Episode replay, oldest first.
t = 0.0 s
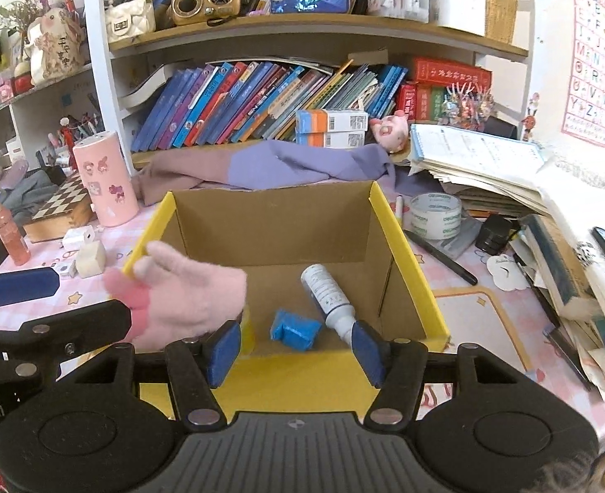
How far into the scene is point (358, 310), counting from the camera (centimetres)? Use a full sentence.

Looking through the camera, point (358, 310) is about 34.3 cm away.

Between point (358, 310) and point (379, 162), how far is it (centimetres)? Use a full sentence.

The vector from point (379, 162) to point (358, 310) has a length of 35.8 cm.

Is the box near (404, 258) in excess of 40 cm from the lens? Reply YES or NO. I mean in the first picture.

NO

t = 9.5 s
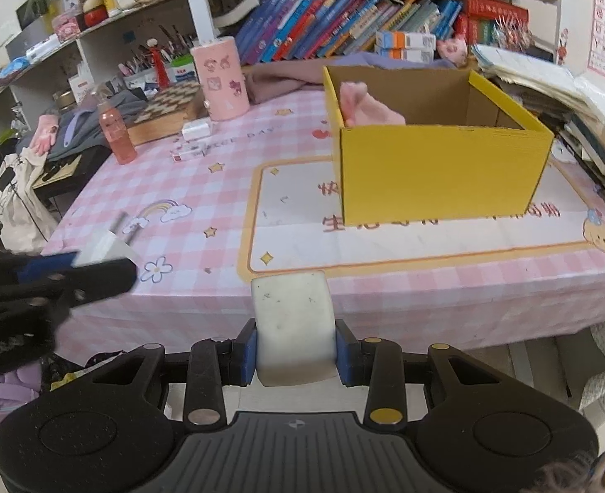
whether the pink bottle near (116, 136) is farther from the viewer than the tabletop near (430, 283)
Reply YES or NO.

YES

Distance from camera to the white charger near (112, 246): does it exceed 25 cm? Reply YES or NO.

NO

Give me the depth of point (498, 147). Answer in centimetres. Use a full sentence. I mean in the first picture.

From where the picture was taken, point (498, 147) is about 49.1 cm away.

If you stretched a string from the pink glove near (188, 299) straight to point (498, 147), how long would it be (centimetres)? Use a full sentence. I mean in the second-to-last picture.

The distance from the pink glove near (188, 299) to point (498, 147) is 58.5 cm.

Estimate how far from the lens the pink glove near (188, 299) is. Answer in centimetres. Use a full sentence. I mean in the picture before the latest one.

The camera sees the pink glove near (188, 299) at a depth of 26.0 cm.

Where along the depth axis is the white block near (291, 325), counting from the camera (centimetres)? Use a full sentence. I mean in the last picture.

The distance between the lens and the white block near (291, 325) is 13.3 cm.

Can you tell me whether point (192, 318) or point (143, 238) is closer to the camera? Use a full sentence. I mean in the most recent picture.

Weighing point (192, 318) against point (143, 238) for camera distance, the nearer is point (192, 318).

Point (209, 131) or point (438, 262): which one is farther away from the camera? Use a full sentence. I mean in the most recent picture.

Given point (209, 131) and point (438, 262), the farther one from the lens is point (209, 131).

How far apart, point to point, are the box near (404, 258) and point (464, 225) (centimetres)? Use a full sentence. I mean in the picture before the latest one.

Taking depth into account, the box near (404, 258) and point (464, 225) are 27.1 cm apart.

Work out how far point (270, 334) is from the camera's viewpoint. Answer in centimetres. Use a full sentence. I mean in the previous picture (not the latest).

Point (270, 334) is at a depth of 31.9 cm.

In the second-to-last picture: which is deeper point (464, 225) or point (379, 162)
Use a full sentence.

Of point (464, 225) and point (379, 162), the camera is farther from point (379, 162).

